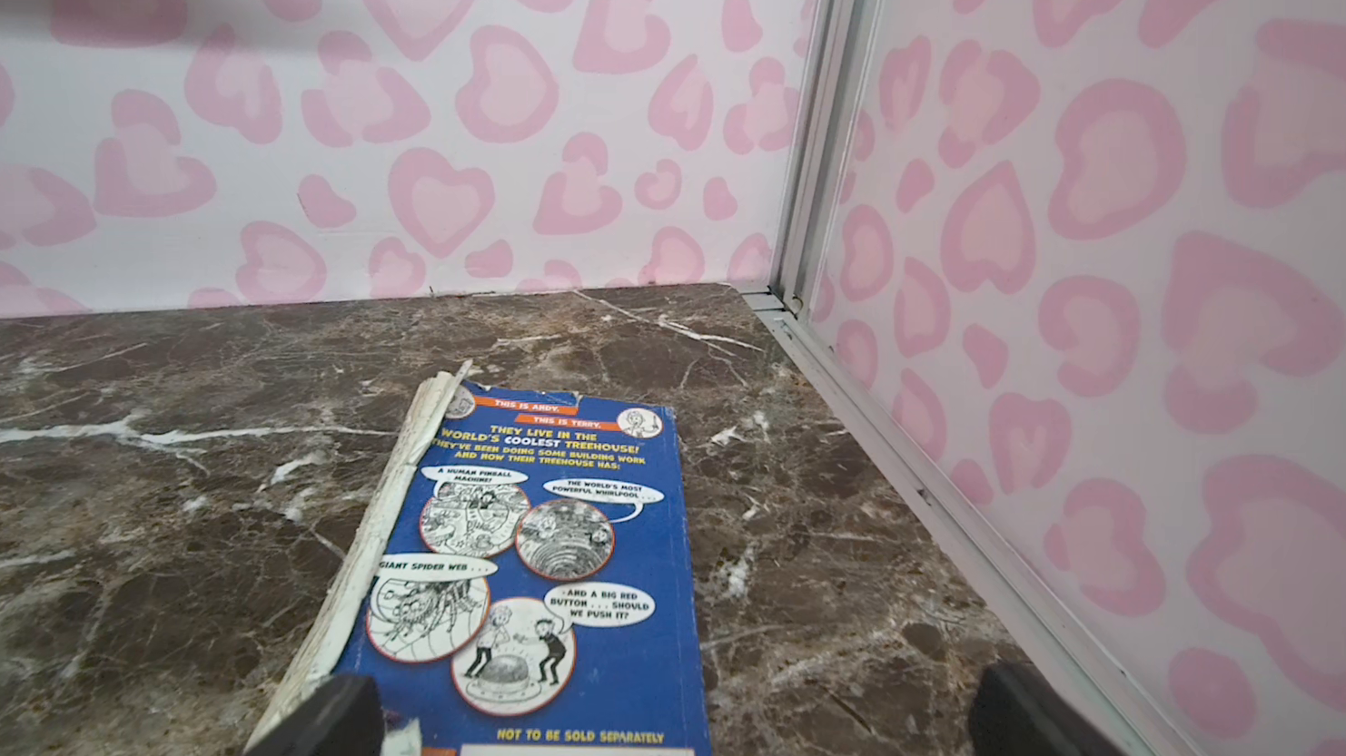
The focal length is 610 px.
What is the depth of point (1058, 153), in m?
0.33
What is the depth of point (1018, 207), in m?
0.36
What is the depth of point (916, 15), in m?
0.42
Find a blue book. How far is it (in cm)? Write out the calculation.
Position in the image: (524, 628)
Edges: (337, 666), (695, 629)
Span in the image = √((695 - 337)² + (666 - 629)²) = 360 px
Real span ≈ 11.4 cm
Depth = focal length · real span / span in the image = 610 · 11.4 / 360 = 19.3 cm
